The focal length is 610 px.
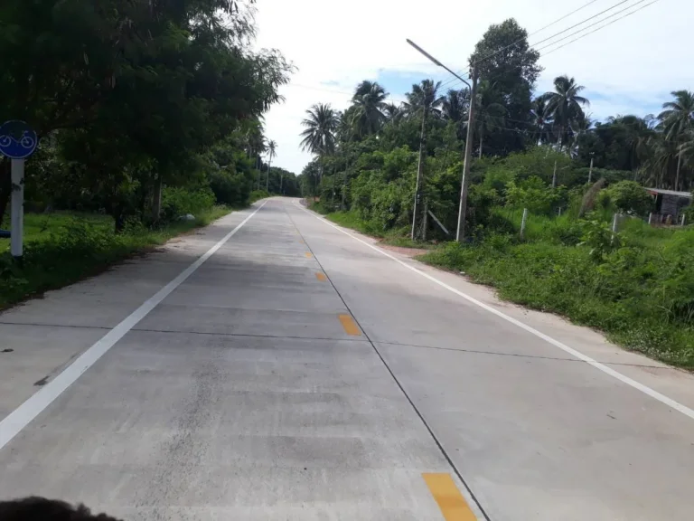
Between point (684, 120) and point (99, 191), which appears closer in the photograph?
point (99, 191)

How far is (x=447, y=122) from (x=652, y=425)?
183ft

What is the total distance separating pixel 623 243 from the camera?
15.7 m

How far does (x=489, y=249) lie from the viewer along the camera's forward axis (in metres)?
19.3

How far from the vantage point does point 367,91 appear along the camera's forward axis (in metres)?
68.9

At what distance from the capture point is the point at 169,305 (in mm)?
9336

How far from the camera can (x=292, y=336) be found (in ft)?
25.9

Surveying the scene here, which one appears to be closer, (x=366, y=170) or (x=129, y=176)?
(x=129, y=176)

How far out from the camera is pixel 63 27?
9.32 meters

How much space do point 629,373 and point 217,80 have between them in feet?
33.5

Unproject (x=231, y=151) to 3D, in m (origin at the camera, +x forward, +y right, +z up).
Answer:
(45.62, -8.62, 8.14)

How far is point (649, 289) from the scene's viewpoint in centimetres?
1164

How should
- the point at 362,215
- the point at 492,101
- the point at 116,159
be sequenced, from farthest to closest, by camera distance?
the point at 492,101 > the point at 362,215 > the point at 116,159

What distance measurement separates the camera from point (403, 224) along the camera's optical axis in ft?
101

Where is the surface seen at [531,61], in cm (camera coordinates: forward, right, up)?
(6188, 1874, 2012)

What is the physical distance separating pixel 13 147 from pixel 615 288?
37.4 ft

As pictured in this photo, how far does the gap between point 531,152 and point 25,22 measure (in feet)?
170

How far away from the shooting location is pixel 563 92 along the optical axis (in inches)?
2827

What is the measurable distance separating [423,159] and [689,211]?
71.6ft

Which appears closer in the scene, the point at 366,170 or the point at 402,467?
the point at 402,467

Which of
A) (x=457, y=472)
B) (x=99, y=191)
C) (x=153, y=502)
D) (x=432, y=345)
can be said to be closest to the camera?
(x=153, y=502)

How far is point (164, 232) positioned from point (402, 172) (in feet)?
66.9

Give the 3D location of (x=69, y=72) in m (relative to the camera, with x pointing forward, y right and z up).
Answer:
(11.08, -5.05, 3.40)
